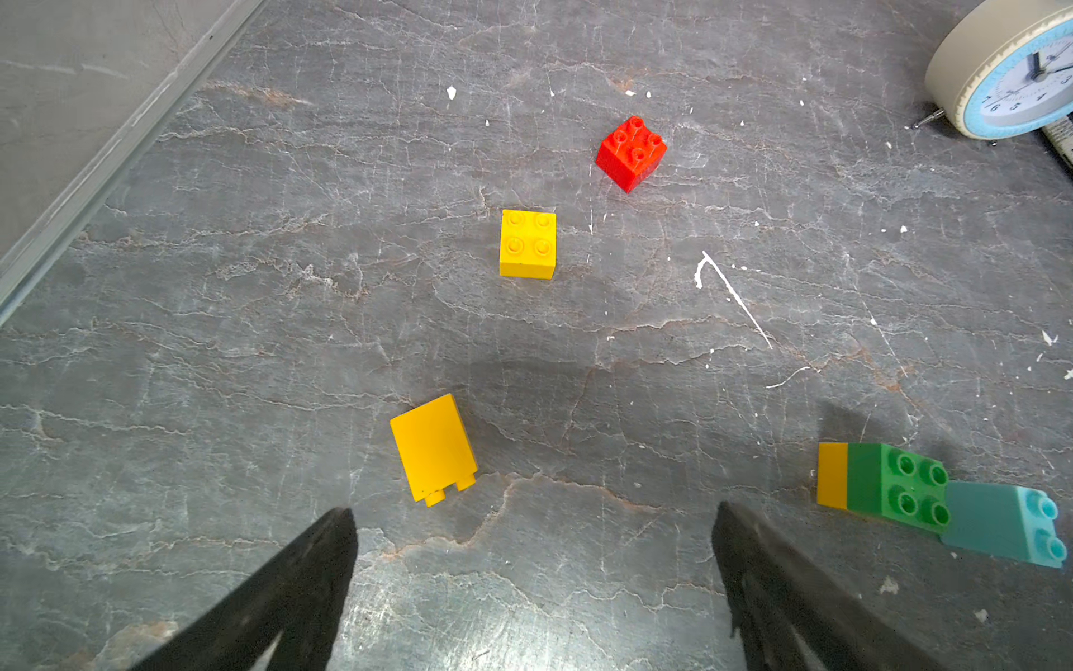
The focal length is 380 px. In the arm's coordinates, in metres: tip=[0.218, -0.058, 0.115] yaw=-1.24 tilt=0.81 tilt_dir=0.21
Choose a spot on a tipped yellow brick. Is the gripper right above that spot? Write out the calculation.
Tipped yellow brick: at (431, 451)
Going straight down, the gripper lands at: (509, 496)
Gap right in the image ≈ -0.039 m
Gap up in the image ≈ 0.021 m
Image right, in the arm's axes = (cos(yaw), sin(yaw)) = (cos(-1.24), sin(-1.24)) = (0.325, -0.946)
Image up, in the arm's axes = (-sin(yaw), cos(yaw)) = (0.946, 0.325)
Move = gap right × image right + gap up × image up = -0.039 × (0.325, -0.946) + 0.021 × (0.946, 0.325) = (0.007, 0.044) m
Target = tip + move = (0.218, -0.058) + (0.007, 0.044) = (0.225, -0.014) m
Length of the move = √(0.007² + 0.044²) = 0.045 m
Lined up (within 0.02 m)? 0.045 ≥ 0.02, so no
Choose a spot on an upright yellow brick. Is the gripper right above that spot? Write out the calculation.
Upright yellow brick: at (526, 244)
Going straight down, the gripper lands at: (509, 496)
Gap right in the image ≈ 0.006 m
Gap up in the image ≈ 0.125 m
Image right, in the arm's axes = (cos(yaw), sin(yaw)) = (cos(-1.24), sin(-1.24)) = (0.325, -0.946)
Image up, in the arm's axes = (-sin(yaw), cos(yaw)) = (0.946, 0.325)
Move = gap right × image right + gap up × image up = 0.006 × (0.325, -0.946) + 0.125 × (0.946, 0.325) = (0.120, 0.035) m
Target = tip + move = (0.218, -0.058) + (0.120, 0.035) = (0.338, -0.023) m
Length of the move = √(0.120² + 0.035²) = 0.125 m
Lined up (within 0.02 m)? 0.125 ≥ 0.02, so no
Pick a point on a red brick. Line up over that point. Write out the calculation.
Red brick: at (632, 152)
Going straight down, the gripper lands at: (509, 496)
Gap right in the image ≈ 0.072 m
Gap up in the image ≈ 0.187 m
Image right, in the arm's axes = (cos(yaw), sin(yaw)) = (cos(-1.24), sin(-1.24)) = (0.325, -0.946)
Image up, in the arm's axes = (-sin(yaw), cos(yaw)) = (0.946, 0.325)
Move = gap right × image right + gap up × image up = 0.072 × (0.325, -0.946) + 0.187 × (0.946, 0.325) = (0.200, -0.007) m
Target = tip + move = (0.218, -0.058) + (0.200, -0.007) = (0.418, -0.065) m
Length of the move = √(0.200² + (-0.007)²) = 0.200 m
Lined up before the move (within 0.02 m)? 0.200 ≥ 0.02, so no
